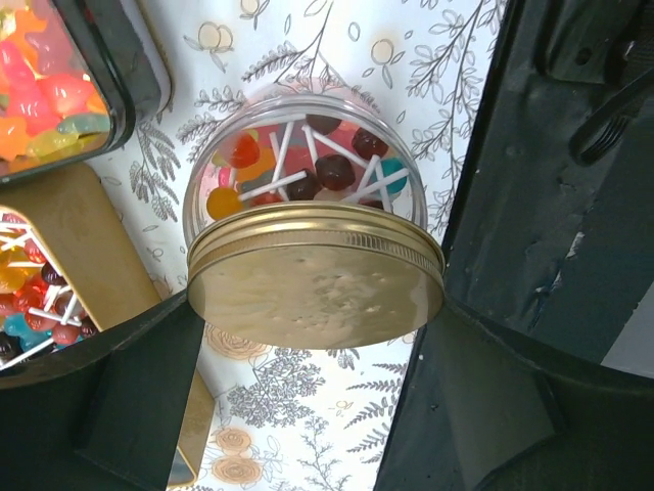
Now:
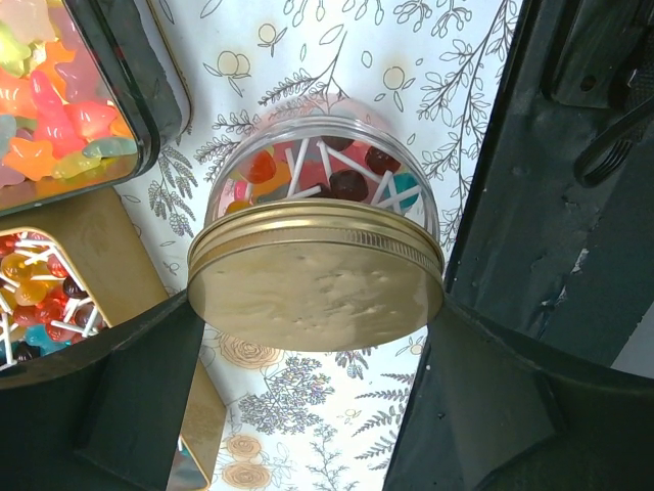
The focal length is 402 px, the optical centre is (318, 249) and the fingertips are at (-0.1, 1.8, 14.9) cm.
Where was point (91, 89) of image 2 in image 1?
[65, 61]
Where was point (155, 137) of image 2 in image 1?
[130, 109]
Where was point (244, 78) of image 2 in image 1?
[227, 52]
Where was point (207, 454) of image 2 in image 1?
[195, 448]
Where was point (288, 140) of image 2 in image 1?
[273, 123]
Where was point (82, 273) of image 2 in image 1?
[60, 259]
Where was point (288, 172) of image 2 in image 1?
[273, 157]
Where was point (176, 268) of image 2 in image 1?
[160, 254]
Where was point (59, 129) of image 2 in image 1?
[33, 105]
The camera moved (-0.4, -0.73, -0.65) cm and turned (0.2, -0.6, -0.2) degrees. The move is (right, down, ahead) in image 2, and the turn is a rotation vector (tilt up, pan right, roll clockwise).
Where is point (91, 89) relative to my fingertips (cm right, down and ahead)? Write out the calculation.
Match in image 1: (65, 61)
Lens distortion: small
With the camera's turn undone = (65, 61) rotated by (-0.2, 0.6, 0.2) degrees = (72, 63)
Shift in y = 63 - 89 = -26 px
Pixels from centre = 63 - 249 = -186 px
Depth = (focal length * move down - pixels from centre * move ahead) / shift = (402 * (-0.73) - (-186) * (-0.65)) / (-26) = (-293.46 - 120.9) / (-26) = -414.36 / (-26) = 15.9 cm
Right of the camera = (x - centre x) * depth / focal length = (91 - 318) * 15.9 / 402 = -9.0 cm
Down from the camera = (y - centre y) * depth / focal length = (89 - 249) * 15.9 / 402 = -6.3 cm
Offset = (right, down, depth) - fingertips = (-9.0, -6.3, 15.9) - (-0.1, 1.8, 14.9) = (-8.9, -8.1, 1.0) cm
Would the fingertips close on that exact spot? no
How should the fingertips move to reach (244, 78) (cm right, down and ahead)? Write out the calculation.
Match in image 1: (227, 52)
Lens distortion: small
With the camera's turn undone = (227, 52) rotated by (-0.2, 0.6, 0.2) degrees = (232, 54)
Shift in y = 54 - 78 = -24 px
Pixels from centre = 54 - 249 = -195 px
Depth = (focal length * move down - pixels from centre * move ahead) / shift = (402 * (-0.73) - (-195) * (-0.65)) / (-24) = (-293.46 - 126.75) / (-24) = -420.21 / (-24) = 17.5 cm
Right of the camera = (x - centre x) * depth / focal length = (244 - 318) * 17.5 / 402 = -3.2 cm
Down from the camera = (y - centre y) * depth / focal length = (78 - 249) * 17.5 / 402 = -7.4 cm
Offset = (right, down, depth) - fingertips = (-3.2, -7.4, 17.5) - (-0.1, 1.8, 14.9) = (-3.1, -9.2, 2.6) cm
Would the fingertips close on that exact spot? no
